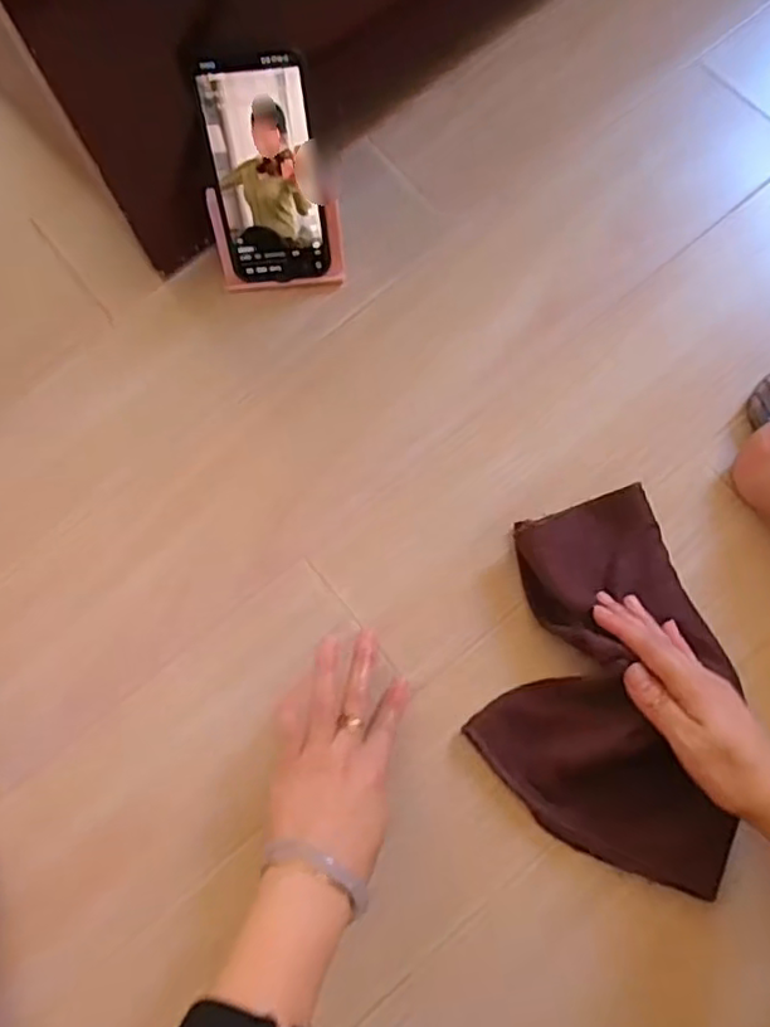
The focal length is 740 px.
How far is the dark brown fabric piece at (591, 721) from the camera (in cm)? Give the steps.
Edges: (635, 482), (635, 874)
Physical size across the line of sight ≈ 26.3 cm
Size in the image = 874 - 482 = 392 px
Distance = focal length × physical size / size in the image = 740 × 26.3 / 392 = 49.6 cm
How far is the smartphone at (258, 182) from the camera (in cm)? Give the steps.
Edges: (256, 54), (279, 283)
Physical size across the line of sight ≈ 17.0 cm
Size in the image = √((279 - 256)² + (283 - 54)²) = 230 px
Distance = focal length × physical size / size in the image = 740 × 17.0 / 230 = 54.7 cm
